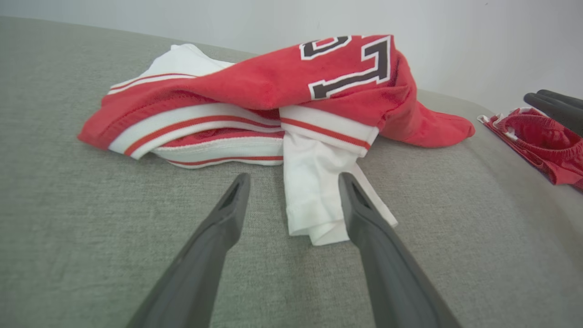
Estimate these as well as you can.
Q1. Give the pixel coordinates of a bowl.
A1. Not found

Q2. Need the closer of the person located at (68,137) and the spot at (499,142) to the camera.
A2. Not in the image

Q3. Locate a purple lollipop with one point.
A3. Can't see any purple lollipop

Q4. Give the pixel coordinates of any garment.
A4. (255,86)

